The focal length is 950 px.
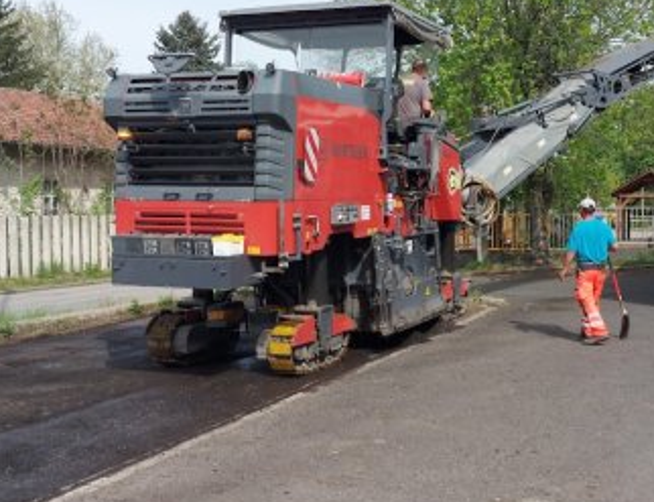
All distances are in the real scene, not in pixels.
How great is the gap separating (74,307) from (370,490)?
30.9ft

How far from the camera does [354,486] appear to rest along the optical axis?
18.0ft

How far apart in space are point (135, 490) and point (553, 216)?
25.2 m

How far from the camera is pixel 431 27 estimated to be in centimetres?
1048

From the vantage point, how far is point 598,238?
10605mm

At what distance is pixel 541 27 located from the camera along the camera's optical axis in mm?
21729

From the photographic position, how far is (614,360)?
9388 millimetres

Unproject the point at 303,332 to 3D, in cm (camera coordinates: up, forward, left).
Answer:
(-74, 879, 20)

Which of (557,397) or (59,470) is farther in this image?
(557,397)

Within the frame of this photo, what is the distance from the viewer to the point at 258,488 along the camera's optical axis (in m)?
5.54

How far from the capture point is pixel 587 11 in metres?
21.5

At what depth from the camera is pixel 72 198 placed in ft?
89.8

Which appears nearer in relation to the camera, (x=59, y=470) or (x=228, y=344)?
(x=59, y=470)

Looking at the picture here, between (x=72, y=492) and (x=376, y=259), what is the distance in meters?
4.60

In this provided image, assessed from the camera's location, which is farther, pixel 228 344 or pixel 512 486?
pixel 228 344

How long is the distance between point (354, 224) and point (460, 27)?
13.5m

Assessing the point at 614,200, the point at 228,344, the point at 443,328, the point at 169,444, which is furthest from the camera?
the point at 614,200

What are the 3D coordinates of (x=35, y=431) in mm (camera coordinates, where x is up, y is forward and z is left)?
(-1310, 7267, 2103)

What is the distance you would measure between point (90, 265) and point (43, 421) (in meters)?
14.0

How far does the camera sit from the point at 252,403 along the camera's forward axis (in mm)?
7997

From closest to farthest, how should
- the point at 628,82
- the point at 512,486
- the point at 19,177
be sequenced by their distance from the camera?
the point at 512,486 → the point at 628,82 → the point at 19,177

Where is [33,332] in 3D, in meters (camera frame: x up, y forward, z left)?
(-1.00, 12.36, 3.62)

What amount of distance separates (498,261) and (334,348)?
54.0ft
